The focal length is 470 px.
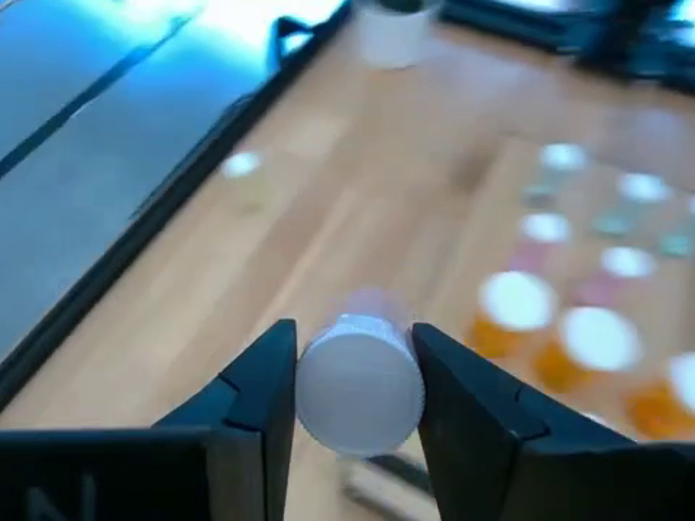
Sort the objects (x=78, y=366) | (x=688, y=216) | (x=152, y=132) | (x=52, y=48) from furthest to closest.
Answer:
(x=52, y=48) → (x=152, y=132) → (x=688, y=216) → (x=78, y=366)

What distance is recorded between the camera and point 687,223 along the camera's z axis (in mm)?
436

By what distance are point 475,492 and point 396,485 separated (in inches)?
11.17

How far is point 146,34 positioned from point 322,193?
1.902 metres

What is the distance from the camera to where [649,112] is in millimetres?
622

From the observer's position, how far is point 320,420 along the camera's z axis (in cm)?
9.1

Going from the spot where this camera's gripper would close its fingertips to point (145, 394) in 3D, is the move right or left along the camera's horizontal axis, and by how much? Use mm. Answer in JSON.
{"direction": "left", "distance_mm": 177}

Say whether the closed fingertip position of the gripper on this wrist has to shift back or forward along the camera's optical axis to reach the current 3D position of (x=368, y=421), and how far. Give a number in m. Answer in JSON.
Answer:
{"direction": "back", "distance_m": 0.019}

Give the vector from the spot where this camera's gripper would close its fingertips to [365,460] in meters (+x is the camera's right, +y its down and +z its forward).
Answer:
(0.010, 0.124, 0.226)

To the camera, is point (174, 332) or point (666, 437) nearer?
point (666, 437)

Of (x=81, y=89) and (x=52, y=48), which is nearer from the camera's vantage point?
(x=81, y=89)

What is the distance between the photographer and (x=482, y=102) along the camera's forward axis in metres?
0.617

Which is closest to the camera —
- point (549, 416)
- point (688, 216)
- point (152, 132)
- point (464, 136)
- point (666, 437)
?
point (549, 416)

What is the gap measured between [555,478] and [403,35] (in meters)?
0.651

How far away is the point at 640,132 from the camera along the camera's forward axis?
1.971ft

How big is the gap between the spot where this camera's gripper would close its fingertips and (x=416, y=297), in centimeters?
35.4

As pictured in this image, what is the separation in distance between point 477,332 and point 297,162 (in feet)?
0.944

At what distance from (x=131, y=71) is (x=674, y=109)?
1.863 metres

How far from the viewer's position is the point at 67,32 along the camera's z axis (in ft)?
6.411

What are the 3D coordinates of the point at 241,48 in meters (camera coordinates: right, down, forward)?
(-0.449, -0.888, 1.939)

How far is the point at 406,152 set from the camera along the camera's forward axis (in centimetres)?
56.2

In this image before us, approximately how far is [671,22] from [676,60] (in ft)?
0.198

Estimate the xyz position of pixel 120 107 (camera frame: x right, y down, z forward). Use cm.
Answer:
(-86.3, -58.1, 172.6)

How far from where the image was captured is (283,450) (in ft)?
0.214

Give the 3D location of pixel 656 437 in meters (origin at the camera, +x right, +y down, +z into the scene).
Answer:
(0.226, 0.130, 0.354)

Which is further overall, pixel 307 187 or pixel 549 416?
pixel 307 187

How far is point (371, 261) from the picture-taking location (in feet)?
1.566
